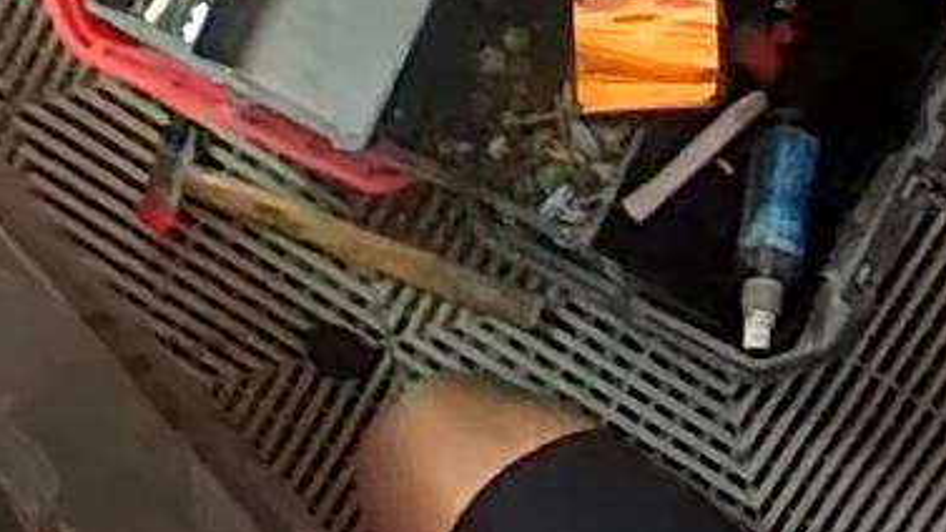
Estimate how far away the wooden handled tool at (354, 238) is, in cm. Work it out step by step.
Edge pixels: (160, 141), (533, 327)
Physical size parallel to the image plane: about 25.5 cm
Size in the image = sqrt((533 - 160)^2 + (327 - 141)^2) = 417 px
Focal length: about 1420 px
Distance from the camera = focal length * physical size / size in the image = 1420 * 25.5 / 417 = 86.8 cm
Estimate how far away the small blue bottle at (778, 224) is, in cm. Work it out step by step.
Edge pixels: (789, 119), (756, 356)
Physical size parallel to the image plane: about 12.9 cm
Size in the image = sqrt((789 - 756)^2 + (356 - 119)^2) = 239 px
Distance from the camera = focal length * physical size / size in the image = 1420 * 12.9 / 239 = 76.6 cm
